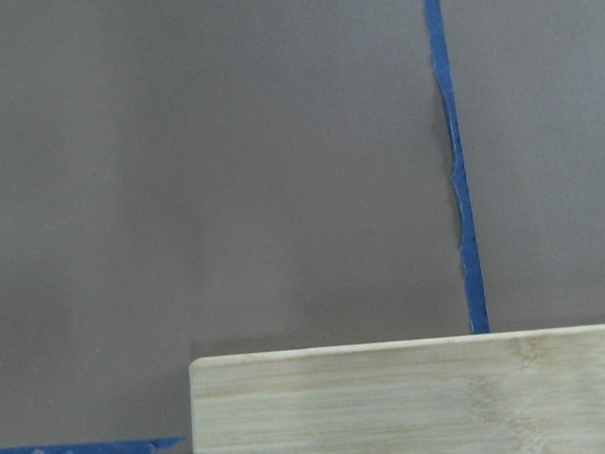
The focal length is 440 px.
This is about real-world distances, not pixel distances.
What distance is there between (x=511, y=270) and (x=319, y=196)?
123 millimetres

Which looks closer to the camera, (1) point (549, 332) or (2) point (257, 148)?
(1) point (549, 332)

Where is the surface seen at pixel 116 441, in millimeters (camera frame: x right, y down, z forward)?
(-113, 131, 264)

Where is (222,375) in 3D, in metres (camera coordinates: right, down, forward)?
(-0.047, 0.086, 0.252)

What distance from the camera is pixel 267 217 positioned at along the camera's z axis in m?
0.275

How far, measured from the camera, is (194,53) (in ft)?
0.970

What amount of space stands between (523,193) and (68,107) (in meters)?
0.302

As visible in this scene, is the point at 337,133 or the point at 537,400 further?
the point at 337,133

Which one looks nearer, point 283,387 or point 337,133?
point 283,387

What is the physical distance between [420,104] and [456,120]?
2.4cm

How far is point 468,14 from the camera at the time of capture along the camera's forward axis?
0.918ft

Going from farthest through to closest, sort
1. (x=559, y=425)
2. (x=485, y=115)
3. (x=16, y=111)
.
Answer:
(x=16, y=111), (x=485, y=115), (x=559, y=425)

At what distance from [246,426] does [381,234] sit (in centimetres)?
13.6

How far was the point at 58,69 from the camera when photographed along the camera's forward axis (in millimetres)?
305

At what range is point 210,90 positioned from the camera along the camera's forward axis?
29.0 cm

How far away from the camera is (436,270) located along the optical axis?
26.2 centimetres

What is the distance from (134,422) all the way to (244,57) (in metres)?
0.241

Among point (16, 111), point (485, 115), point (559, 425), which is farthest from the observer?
point (16, 111)

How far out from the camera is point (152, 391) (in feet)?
0.875

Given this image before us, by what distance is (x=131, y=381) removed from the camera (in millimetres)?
268

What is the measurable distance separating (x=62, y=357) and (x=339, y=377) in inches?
6.87

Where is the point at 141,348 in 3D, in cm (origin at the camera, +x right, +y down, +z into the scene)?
(-10.1, 7.6, 27.1)

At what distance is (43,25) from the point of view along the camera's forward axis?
12.26 inches
